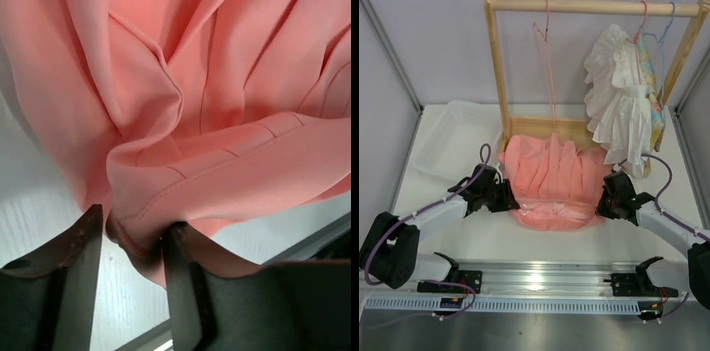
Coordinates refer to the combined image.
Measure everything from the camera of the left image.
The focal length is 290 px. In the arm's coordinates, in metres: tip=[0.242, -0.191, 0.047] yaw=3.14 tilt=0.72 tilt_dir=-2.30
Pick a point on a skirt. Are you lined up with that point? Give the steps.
Skirt: pixel (205, 109)
Spot straight below the gripper: (130, 207)
Error right in the picture ~ 0.072 m
Error up in the picture ~ 0.041 m
Picture right, in the arm's axes = (cos(yaw), sin(yaw)) = (cos(3.14), sin(3.14)) = (-1.000, 0.002)
Picture up, in the arm's axes = (-sin(yaw), cos(yaw)) = (-0.002, -1.000)
Move = error right * picture right + error up * picture up = 0.072 * (-1.000, 0.002) + 0.041 * (-0.002, -1.000) = (-0.072, -0.041) m
Goal = tip + move = (0.242, -0.191) + (-0.072, -0.041) = (0.170, -0.232) m
Distance to move = sqrt((-0.072)**2 + (-0.041)**2) = 0.083 m
Lined up (within 0.02 m)? 0.083 >= 0.02, so no
